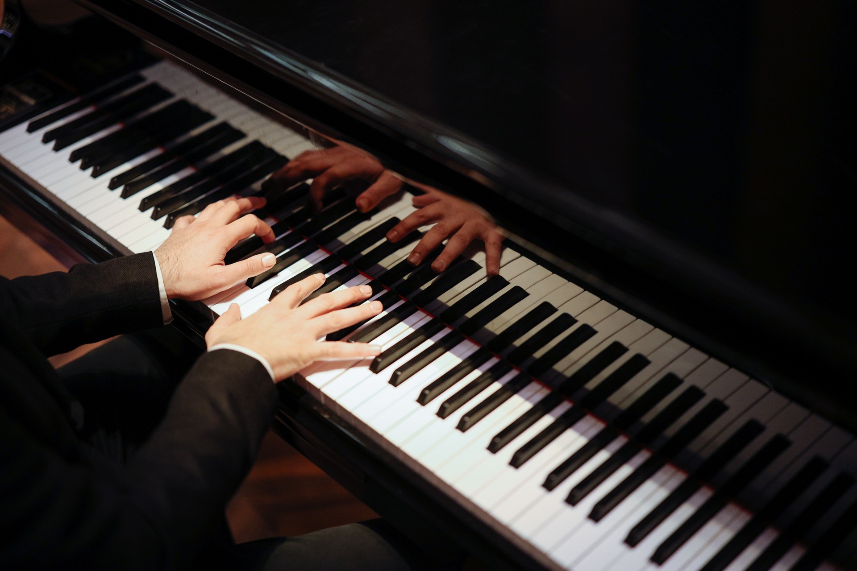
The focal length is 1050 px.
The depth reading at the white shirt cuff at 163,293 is 1119 millimetres.
